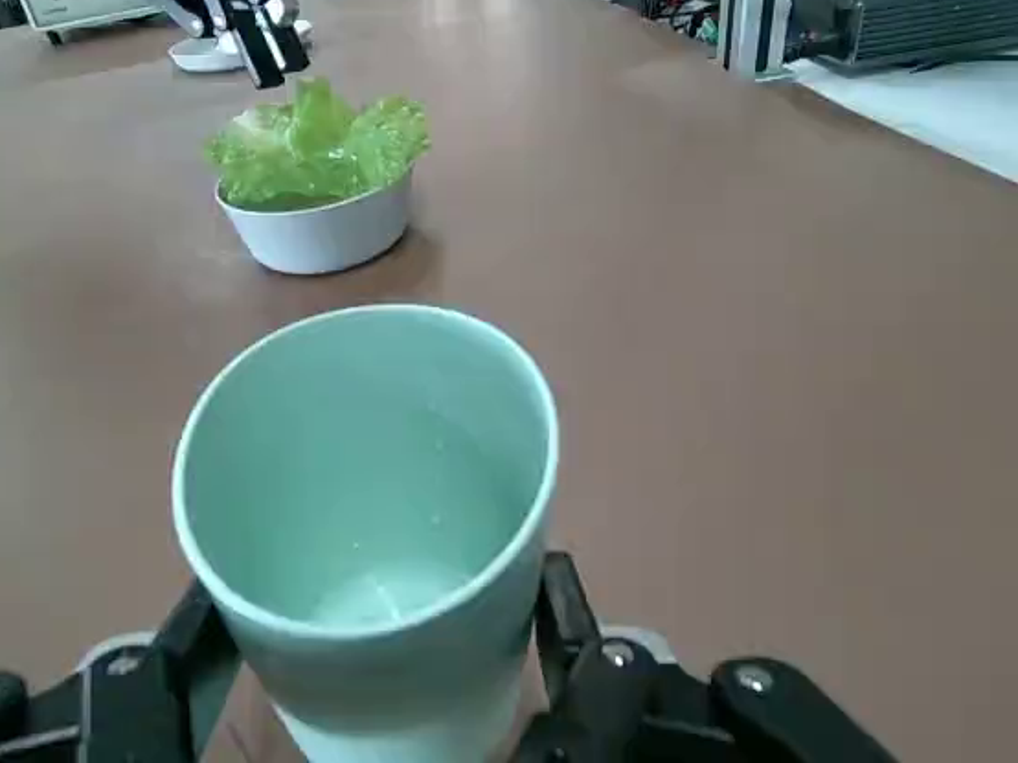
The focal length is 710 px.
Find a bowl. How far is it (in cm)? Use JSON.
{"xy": [331, 238], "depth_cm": 38.7}
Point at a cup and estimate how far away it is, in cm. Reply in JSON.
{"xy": [364, 464], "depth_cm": 16.4}
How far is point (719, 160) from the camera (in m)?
0.466
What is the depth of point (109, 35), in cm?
119.5
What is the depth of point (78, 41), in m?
1.184
